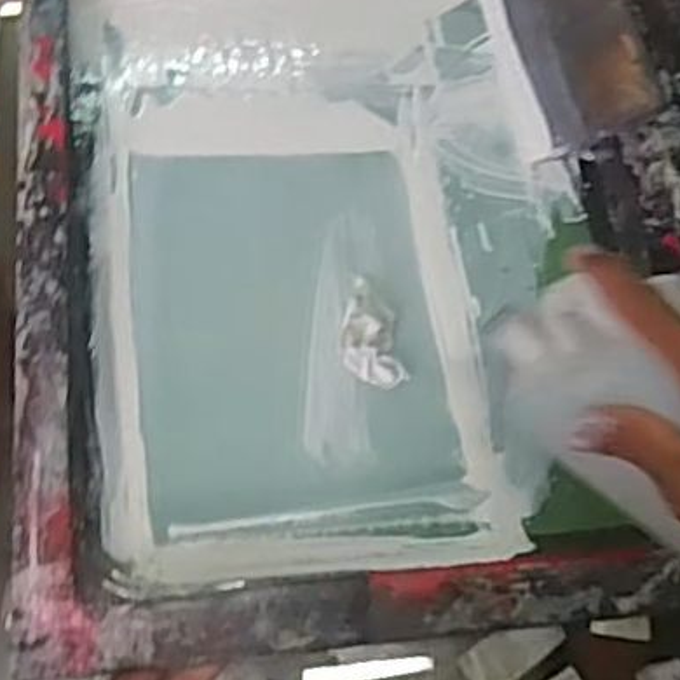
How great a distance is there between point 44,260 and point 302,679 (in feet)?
0.900

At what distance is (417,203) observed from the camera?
624 millimetres

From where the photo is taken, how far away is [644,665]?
58.0 centimetres

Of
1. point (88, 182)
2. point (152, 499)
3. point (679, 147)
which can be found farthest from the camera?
point (679, 147)

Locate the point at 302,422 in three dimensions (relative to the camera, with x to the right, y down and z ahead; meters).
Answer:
(-0.023, 0.047, 0.570)

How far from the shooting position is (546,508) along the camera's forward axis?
560 mm

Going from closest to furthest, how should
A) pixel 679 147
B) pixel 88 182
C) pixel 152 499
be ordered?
pixel 152 499 → pixel 88 182 → pixel 679 147

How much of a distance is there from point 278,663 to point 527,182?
0.332m

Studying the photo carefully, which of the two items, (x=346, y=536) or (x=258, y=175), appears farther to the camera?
(x=258, y=175)

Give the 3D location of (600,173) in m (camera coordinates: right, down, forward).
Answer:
(0.169, -0.110, 0.644)

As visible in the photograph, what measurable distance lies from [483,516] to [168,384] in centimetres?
19.3

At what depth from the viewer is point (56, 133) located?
23.07 inches

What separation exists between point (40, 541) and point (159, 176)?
241 millimetres

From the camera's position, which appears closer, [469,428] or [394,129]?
[469,428]

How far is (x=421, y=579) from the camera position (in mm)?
514

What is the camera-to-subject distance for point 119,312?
580 millimetres

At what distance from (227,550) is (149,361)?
0.384 feet

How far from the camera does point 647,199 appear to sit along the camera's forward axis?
609 millimetres

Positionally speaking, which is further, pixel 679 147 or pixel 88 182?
pixel 679 147

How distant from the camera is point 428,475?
565 millimetres

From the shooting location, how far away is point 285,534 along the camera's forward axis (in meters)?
0.547

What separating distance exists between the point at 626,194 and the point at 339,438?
24.0 cm

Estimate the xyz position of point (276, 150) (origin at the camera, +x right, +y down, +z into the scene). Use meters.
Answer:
(-0.042, -0.124, 0.628)
